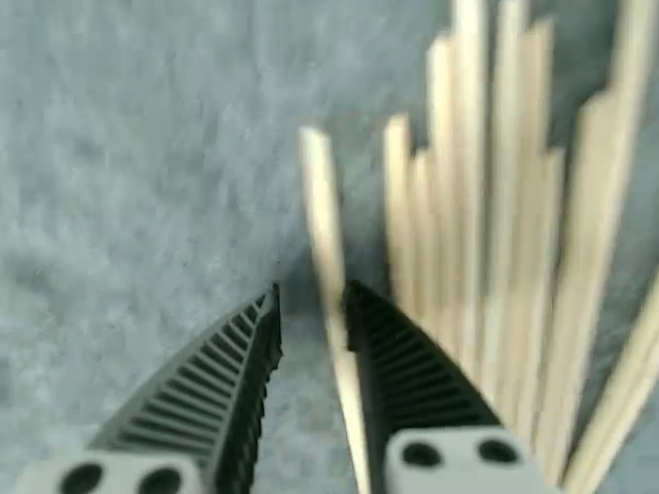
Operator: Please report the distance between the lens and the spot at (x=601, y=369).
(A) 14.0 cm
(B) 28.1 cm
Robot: (A) 14.0 cm
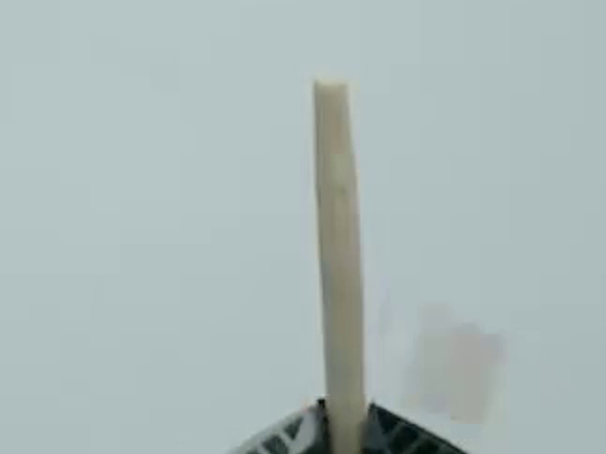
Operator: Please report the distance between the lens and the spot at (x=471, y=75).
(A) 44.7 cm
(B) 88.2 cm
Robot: (A) 44.7 cm
